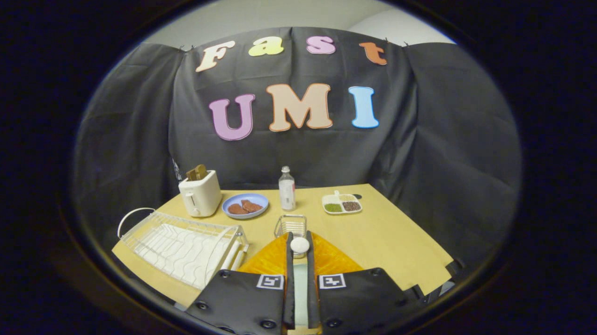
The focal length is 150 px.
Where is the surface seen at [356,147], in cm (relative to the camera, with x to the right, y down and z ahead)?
(33.1, -13.5, 82.7)

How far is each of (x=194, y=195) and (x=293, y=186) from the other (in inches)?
15.78

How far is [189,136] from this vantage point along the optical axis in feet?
2.632

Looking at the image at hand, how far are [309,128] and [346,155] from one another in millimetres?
271

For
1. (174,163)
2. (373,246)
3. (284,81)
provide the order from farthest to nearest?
(174,163) > (284,81) > (373,246)

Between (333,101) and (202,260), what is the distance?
38.48 inches

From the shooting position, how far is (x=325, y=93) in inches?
29.51

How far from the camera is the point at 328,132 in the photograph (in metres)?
0.809

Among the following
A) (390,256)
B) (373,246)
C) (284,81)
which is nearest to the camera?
(390,256)

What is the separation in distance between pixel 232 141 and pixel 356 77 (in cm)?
85.6

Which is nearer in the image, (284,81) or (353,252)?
(353,252)

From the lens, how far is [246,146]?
0.831 m

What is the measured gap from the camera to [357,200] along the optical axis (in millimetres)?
606

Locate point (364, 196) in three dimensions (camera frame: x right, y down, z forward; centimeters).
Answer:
(31.4, 15.5, 66.4)

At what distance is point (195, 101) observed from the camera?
29.06 inches

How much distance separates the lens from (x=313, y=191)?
29.65 inches

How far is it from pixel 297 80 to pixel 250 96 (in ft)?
0.920

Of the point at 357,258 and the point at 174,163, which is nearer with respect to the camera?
the point at 357,258

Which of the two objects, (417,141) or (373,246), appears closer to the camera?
(373,246)

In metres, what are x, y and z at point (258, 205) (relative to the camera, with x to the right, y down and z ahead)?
(-0.171, 0.185, 0.616)

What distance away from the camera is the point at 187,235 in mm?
381

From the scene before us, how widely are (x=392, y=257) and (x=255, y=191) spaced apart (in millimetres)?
723

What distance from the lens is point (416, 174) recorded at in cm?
80.1
